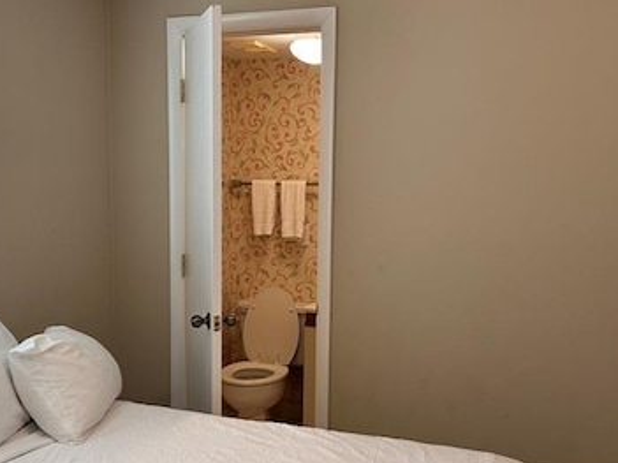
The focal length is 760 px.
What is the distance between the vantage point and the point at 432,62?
3.05 metres

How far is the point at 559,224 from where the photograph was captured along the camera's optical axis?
9.67ft

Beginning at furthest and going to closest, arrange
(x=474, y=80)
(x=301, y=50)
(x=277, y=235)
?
(x=277, y=235)
(x=301, y=50)
(x=474, y=80)

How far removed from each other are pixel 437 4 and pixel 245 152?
214 cm

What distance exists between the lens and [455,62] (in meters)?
3.03

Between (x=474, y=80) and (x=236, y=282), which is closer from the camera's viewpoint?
(x=474, y=80)

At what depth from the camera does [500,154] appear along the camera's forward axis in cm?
300

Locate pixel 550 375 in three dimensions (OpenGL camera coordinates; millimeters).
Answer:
(942, -568, -2983)

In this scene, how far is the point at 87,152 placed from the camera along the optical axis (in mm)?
3320

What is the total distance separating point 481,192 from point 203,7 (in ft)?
4.71

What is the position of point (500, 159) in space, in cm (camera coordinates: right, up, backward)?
(74, 28, -300)

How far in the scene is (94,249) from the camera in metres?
3.38

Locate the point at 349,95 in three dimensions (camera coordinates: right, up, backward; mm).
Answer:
(162, 551, -3147)

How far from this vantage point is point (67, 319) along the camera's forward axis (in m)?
3.20

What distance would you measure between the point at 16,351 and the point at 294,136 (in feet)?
9.27

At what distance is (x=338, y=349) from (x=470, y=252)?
0.69 meters

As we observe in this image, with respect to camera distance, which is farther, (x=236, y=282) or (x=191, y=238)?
(x=236, y=282)

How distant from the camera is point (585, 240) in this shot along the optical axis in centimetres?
292

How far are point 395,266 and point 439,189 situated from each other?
1.18ft

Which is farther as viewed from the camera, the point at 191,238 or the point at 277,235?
the point at 277,235

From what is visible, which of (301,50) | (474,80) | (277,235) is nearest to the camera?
(474,80)

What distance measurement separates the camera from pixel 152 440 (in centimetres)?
236

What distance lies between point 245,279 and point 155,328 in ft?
4.96
